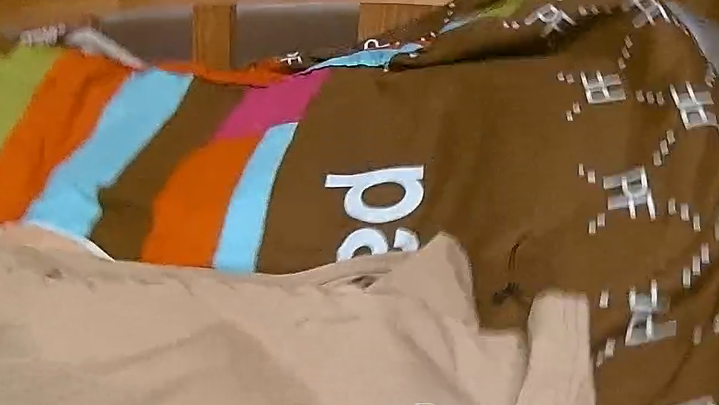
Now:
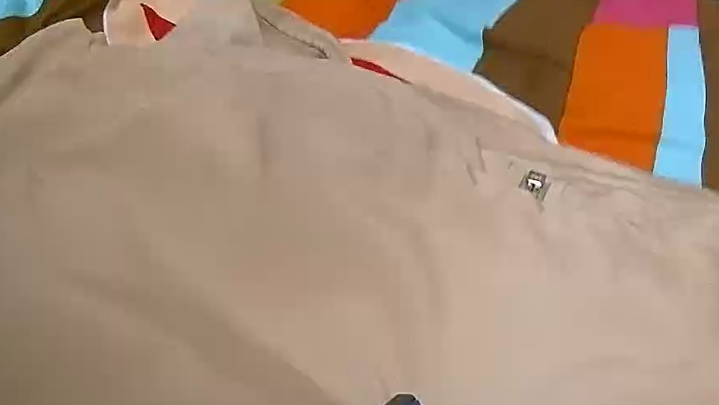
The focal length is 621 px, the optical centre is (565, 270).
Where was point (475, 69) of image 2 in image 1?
[87, 233]
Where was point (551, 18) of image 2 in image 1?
[169, 152]
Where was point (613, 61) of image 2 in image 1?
[192, 192]
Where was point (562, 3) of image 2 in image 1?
[190, 128]
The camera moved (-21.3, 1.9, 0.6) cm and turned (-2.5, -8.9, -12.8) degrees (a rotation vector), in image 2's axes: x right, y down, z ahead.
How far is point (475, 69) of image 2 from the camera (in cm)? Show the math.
Same point in image 1: (87, 233)
Lens distortion: too large to triangulate
Depth by eye: about 38.8 cm
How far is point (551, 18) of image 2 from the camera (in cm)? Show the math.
Same point in image 1: (169, 152)
Lens distortion: too large to triangulate
Depth by eye: about 45.6 cm
